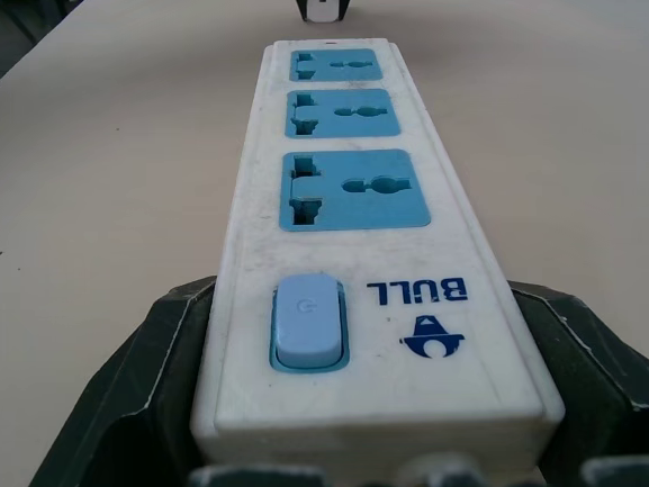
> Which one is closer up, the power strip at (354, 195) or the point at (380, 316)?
the point at (380, 316)
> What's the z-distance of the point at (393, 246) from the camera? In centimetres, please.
8.8 centimetres
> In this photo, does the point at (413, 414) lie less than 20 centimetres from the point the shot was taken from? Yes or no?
yes
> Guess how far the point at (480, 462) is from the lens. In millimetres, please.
69 millimetres
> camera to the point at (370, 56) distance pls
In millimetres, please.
174 millimetres
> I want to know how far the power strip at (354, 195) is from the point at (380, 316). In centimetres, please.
3.7 centimetres
